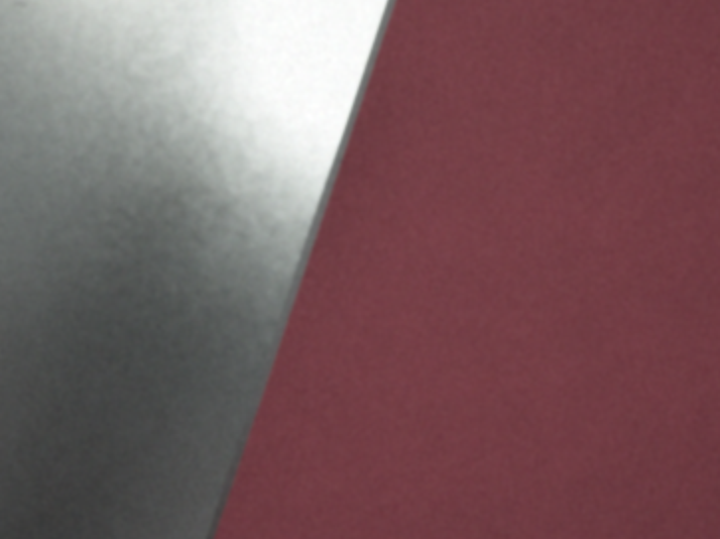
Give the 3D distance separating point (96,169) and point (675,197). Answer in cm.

77

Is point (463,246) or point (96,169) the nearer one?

point (96,169)

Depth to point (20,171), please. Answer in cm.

17

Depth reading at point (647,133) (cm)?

84

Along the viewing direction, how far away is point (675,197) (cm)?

86

